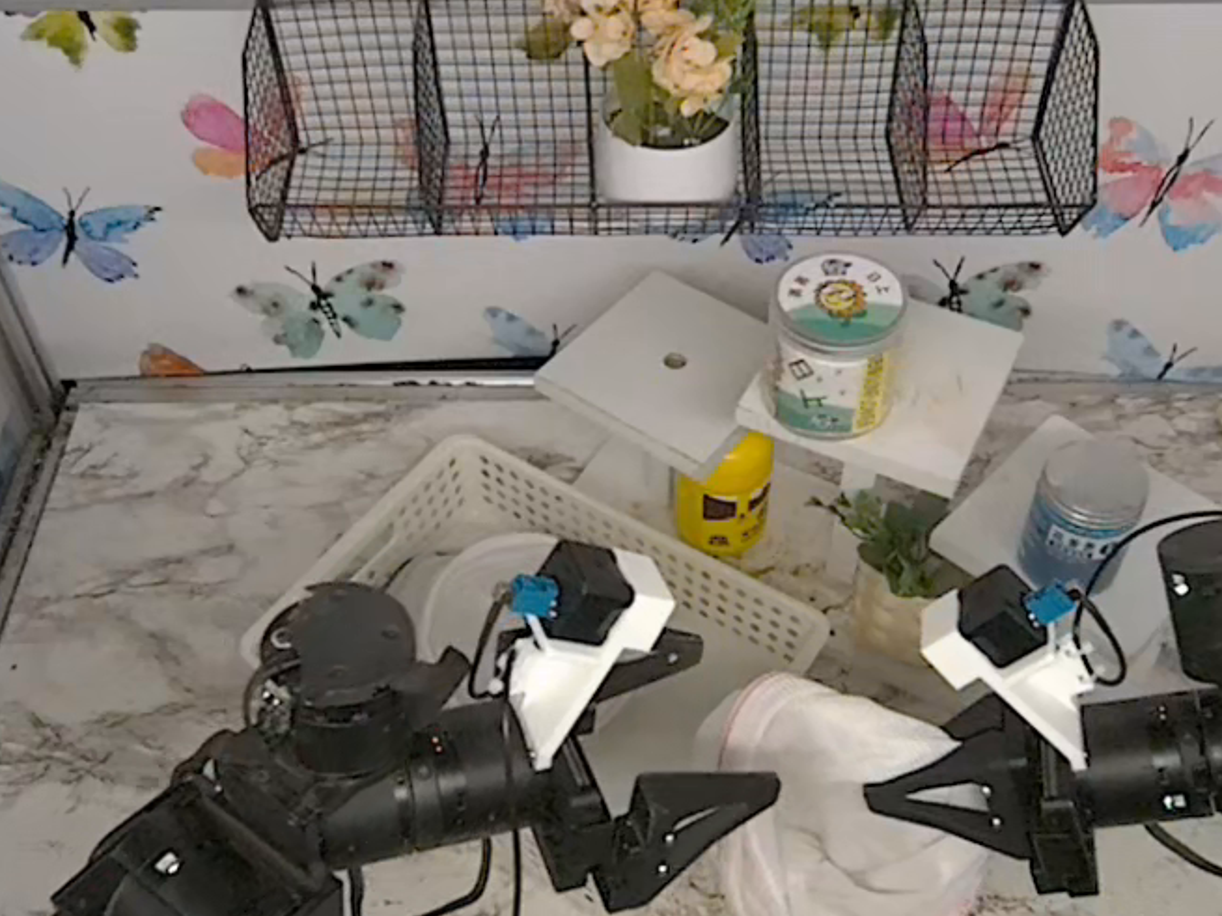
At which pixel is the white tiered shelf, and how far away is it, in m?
(674, 372), 1.033 m
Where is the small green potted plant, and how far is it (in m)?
(894, 532), 1.009 m
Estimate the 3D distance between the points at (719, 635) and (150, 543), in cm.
47.0
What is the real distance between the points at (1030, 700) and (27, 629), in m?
0.792
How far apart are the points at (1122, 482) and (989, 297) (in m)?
0.411
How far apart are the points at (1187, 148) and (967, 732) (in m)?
0.656
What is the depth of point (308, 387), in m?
1.278
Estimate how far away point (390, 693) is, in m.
0.510
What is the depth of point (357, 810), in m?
0.555
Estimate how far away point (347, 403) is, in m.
1.248
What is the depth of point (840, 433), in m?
0.884
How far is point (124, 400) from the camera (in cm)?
125.9
